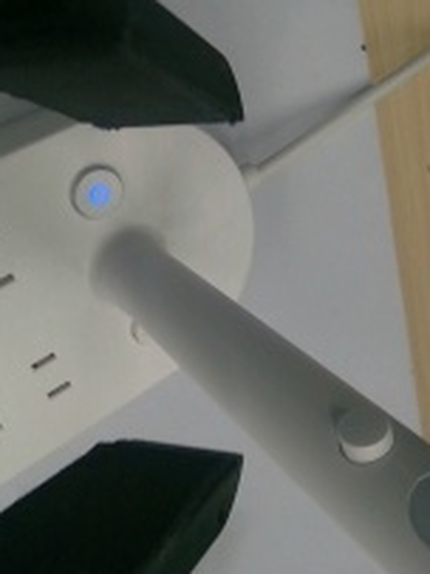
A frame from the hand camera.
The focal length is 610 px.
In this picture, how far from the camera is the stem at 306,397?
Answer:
Approximately 0.122 m.
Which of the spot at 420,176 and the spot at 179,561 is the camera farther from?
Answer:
The spot at 420,176.
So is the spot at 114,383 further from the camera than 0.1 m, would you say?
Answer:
Yes.
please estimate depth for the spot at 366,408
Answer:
Approximately 0.113 m.
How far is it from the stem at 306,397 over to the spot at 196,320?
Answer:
Approximately 0.040 m.
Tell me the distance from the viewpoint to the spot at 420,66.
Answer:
Approximately 0.280 m.
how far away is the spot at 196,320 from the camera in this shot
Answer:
Approximately 0.152 m.
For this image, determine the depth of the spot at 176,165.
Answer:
Approximately 0.195 m.
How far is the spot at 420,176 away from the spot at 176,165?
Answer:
Approximately 0.195 m.
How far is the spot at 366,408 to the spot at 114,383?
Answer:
Approximately 0.120 m.
